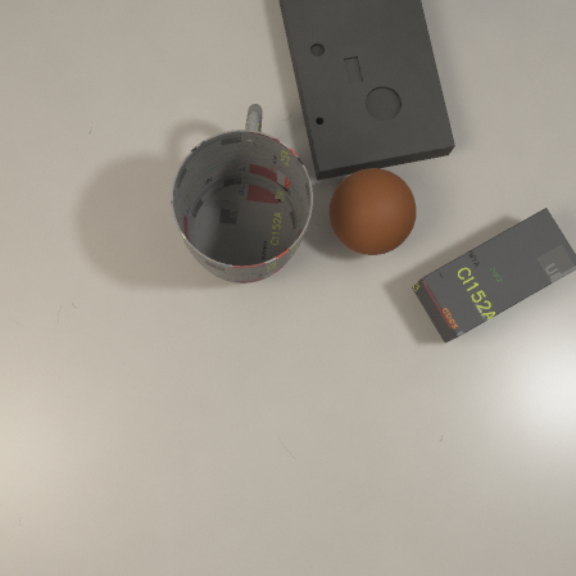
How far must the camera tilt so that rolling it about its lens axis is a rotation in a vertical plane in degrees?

roughly 80 deg

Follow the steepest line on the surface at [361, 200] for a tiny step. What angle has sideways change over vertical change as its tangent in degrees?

roughly 67 deg

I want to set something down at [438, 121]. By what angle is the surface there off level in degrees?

roughly 0 deg

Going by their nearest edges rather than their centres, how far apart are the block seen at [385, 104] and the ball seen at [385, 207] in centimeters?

roughly 0.9cm

